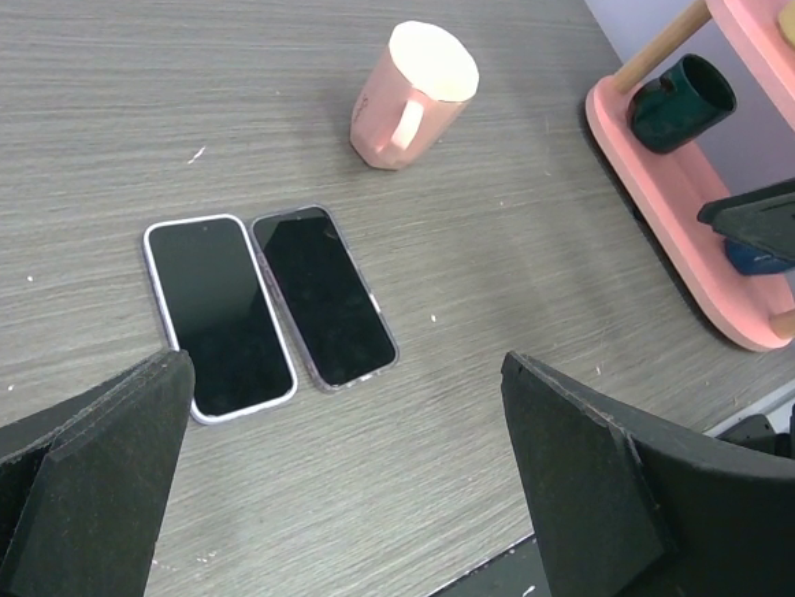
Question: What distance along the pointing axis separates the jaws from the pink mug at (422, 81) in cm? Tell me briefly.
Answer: 30.9cm forward.

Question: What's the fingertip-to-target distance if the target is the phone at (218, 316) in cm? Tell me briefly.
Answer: Looks like 24.5cm.

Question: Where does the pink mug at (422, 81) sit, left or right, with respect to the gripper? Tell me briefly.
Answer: Easy: right.

